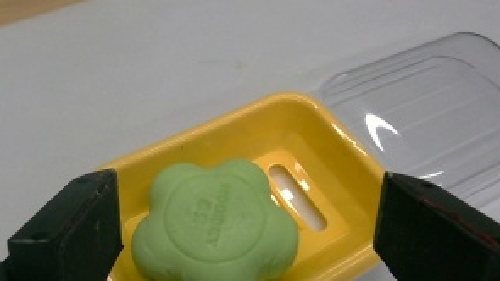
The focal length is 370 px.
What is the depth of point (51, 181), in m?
0.20
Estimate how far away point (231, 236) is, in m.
0.13
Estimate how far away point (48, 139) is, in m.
0.21
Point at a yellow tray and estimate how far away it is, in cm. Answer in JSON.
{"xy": [282, 132], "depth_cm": 19.5}
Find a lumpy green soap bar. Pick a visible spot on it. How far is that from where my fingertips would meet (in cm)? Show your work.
Where the fingertips would meet: pixel (243, 192), depth ≈ 11.2 cm
Lumpy green soap bar: pixel (216, 237), depth ≈ 13.3 cm
Ahead = object depth − fingertip depth = 13.3 − 11.2 = 2.1 cm
Right of the fingertips ≈ -0.8 cm
Down from the fingertips ≈ 1.7 cm
Total distance = √(ahead² + right² + down²) = √(2.1² + (-0.8)² + 1.7²) = 2.8 cm
